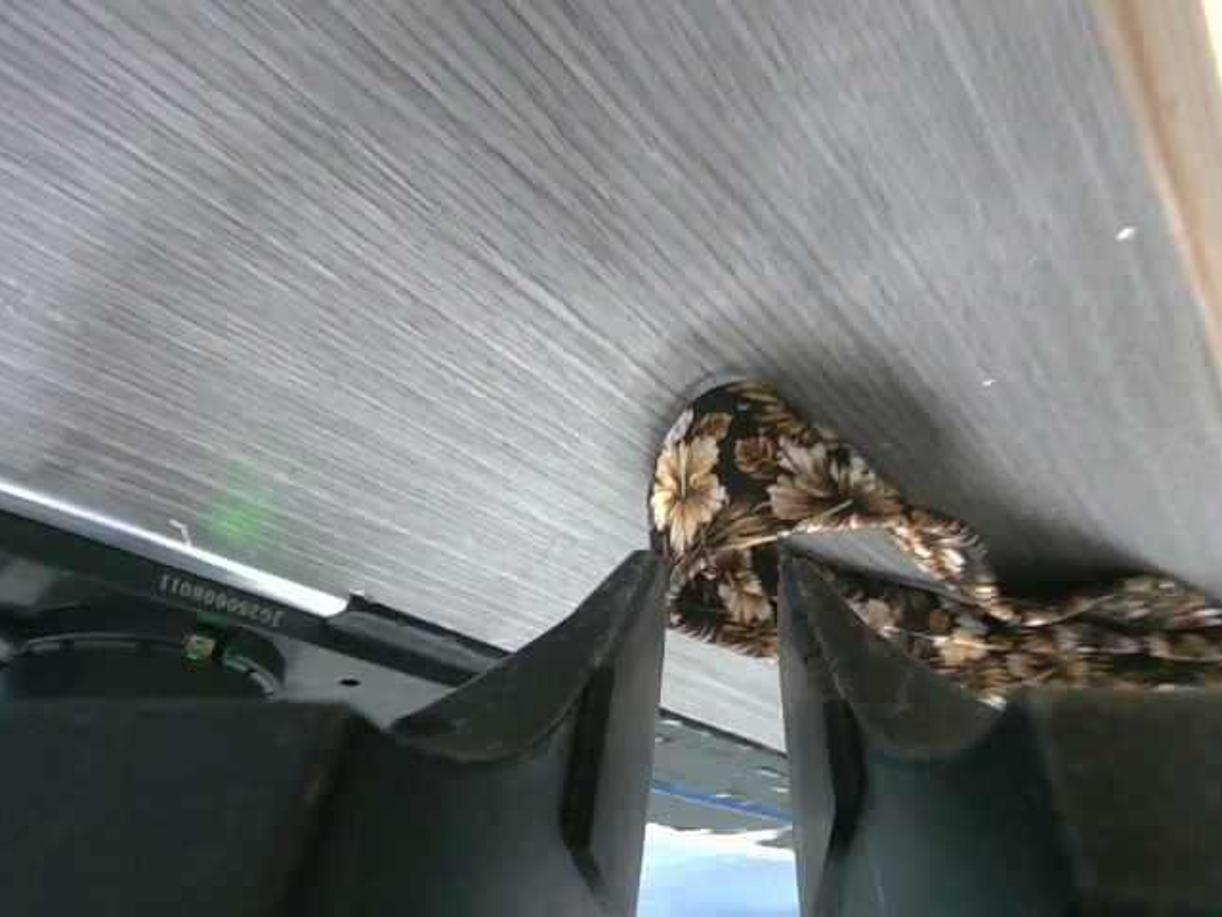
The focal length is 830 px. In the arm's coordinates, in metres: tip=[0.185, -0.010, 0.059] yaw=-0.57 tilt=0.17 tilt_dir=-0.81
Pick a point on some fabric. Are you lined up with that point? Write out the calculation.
Fabric: pixel (762, 478)
Where the gripper would land: (681, 369)
Offset right in the picture ~ 0.013 m
Offset up in the picture ~ -0.009 m
Picture right, in the arm's axes = (cos(yaw), sin(yaw)) = (cos(-0.57), sin(-0.57)) = (0.842, -0.540)
Picture up, in the arm's axes = (-sin(yaw), cos(yaw)) = (0.540, 0.842)
Move = offset right * picture right + offset up * picture up = 0.013 * (0.842, -0.540) + (-0.009) * (0.540, 0.842) = (0.006, -0.015) m
Target = tip + move = (0.185, -0.010) + (0.006, -0.015) = (0.191, -0.025) m
Length of the move = sqrt(0.006**2 + (-0.015)**2) = 0.016 m
Lined up (within 0.02 m)? 0.016 < 0.02, so yes
